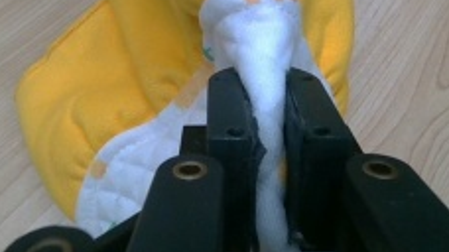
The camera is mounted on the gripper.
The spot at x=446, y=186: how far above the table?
~0.0 centimetres

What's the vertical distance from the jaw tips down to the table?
~9.7 centimetres

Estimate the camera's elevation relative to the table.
~20.4 centimetres

